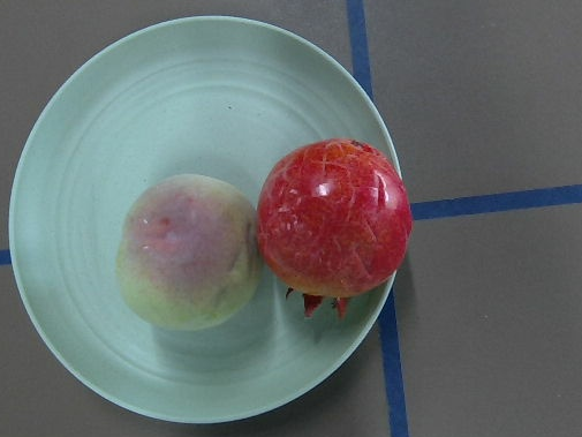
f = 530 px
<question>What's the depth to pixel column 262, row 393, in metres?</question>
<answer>From the lens, pixel column 262, row 393 is about 0.292 metres away.</answer>
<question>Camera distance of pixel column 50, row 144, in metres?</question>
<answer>The range from the camera to pixel column 50, row 144 is 0.324 metres.</answer>
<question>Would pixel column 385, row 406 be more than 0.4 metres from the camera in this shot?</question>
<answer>no</answer>
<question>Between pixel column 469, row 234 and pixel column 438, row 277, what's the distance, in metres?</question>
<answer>The distance from pixel column 469, row 234 to pixel column 438, row 277 is 0.030 metres.</answer>
